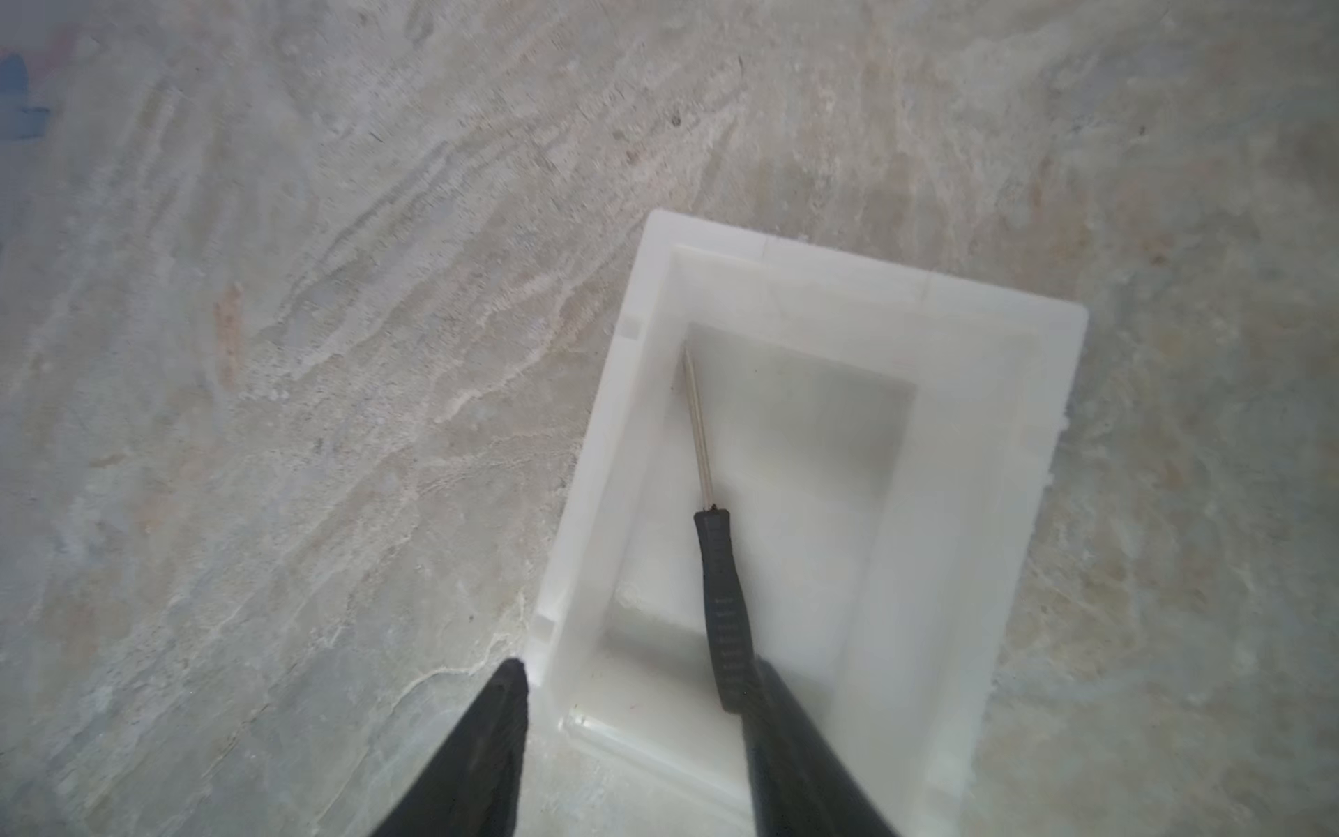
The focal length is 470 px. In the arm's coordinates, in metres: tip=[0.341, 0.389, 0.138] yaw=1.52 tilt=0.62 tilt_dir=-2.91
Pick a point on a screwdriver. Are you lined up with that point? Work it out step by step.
Screwdriver: pixel (724, 609)
Going straight down, the gripper lands at: (694, 570)
Error right in the picture ~ 0.014 m
Error up in the picture ~ -0.010 m
Picture right, in the arm's axes = (cos(yaw), sin(yaw)) = (cos(1.52), sin(1.52)) = (0.051, 0.999)
Picture up, in the arm's axes = (-sin(yaw), cos(yaw)) = (-0.999, 0.051)
Move = error right * picture right + error up * picture up = 0.014 * (0.051, 0.999) + (-0.010) * (-0.999, 0.051) = (0.011, 0.013) m
Target = tip + move = (0.341, 0.389) + (0.011, 0.013) = (0.352, 0.402) m
Distance to move = sqrt(0.011**2 + 0.013**2) = 0.017 m
Lined up (within 0.02 m)? 0.017 < 0.02, so yes
